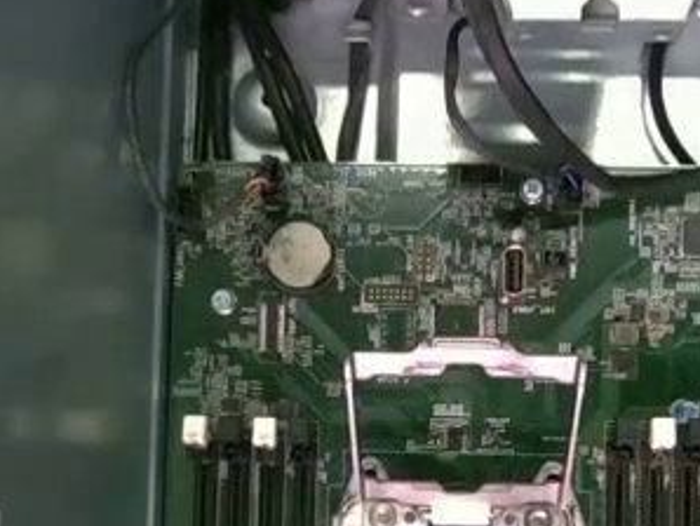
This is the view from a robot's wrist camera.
Query: Tell me the distance from the viewpoint to pixel (132, 268).
Result: Around 267 millimeters.
Query: Pixel (541, 398) and pixel (48, 348): distance?
Result: Around 144 millimeters.
Query: depth from camera for pixel (541, 398)
Result: Around 278 millimeters.
Query: Find the difference in distance from the camera, pixel (294, 83) versus pixel (48, 348).
Result: Around 105 millimeters.
Query: I need the actual distance from pixel (203, 437) to pixel (621, 282), not the on-screen one.
Result: Around 134 millimeters.
Query: What's the length of the vector from pixel (294, 83) to pixel (132, 268)?
Result: Around 87 millimeters.
